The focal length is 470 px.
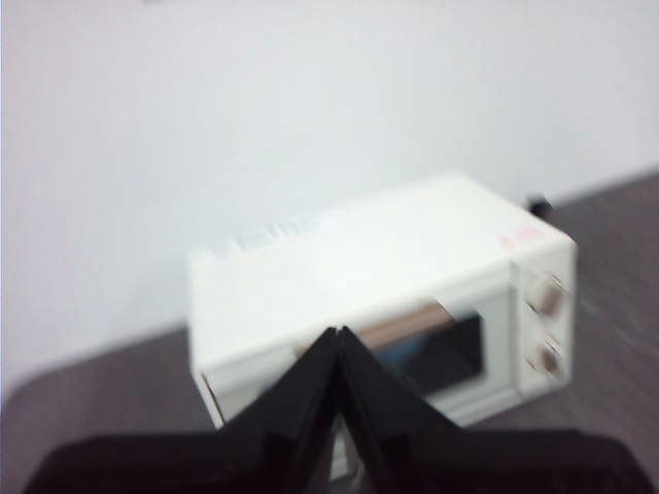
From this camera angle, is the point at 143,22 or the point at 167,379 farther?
the point at 167,379

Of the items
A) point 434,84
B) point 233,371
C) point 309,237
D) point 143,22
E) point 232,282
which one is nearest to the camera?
point 233,371

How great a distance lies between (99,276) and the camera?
725 millimetres

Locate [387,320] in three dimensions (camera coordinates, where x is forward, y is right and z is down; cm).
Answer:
(40.6, 4.4, 6.4)

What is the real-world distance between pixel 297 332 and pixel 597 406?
364 mm

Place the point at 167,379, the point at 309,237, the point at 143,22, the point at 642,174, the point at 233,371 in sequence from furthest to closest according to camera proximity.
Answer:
the point at 642,174 > the point at 167,379 > the point at 143,22 > the point at 309,237 > the point at 233,371

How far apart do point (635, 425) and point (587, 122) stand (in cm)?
58.7

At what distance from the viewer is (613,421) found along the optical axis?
1.649 feet

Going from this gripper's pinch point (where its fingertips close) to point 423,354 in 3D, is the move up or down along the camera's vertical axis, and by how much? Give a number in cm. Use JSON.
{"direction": "down", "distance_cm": 7.4}

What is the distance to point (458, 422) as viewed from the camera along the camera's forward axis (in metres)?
0.511

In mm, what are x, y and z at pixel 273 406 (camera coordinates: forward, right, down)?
(87, -12, 30)

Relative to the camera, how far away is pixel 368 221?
1.778ft

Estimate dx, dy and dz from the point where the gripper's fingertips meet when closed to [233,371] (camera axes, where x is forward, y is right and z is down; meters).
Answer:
(0.262, -0.087, 0.072)

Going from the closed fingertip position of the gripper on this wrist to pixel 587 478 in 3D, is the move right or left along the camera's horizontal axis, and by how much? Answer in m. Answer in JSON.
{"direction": "right", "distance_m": 0.026}

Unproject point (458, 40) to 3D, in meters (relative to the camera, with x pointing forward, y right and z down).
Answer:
(0.732, 0.189, -0.323)

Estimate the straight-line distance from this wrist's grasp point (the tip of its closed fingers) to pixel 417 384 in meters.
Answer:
0.370

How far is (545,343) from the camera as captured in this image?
0.484 meters

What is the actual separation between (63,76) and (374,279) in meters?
0.492

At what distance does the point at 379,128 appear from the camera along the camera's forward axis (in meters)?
0.757

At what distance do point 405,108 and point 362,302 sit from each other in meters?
0.446

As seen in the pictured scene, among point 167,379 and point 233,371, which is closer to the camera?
point 233,371

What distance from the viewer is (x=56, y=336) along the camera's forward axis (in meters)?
0.743

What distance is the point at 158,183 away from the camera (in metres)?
0.693

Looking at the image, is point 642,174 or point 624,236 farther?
point 642,174

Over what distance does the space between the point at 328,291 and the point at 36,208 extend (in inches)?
18.98

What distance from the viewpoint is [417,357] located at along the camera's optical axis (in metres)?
0.450

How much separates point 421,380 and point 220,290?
8.64 inches
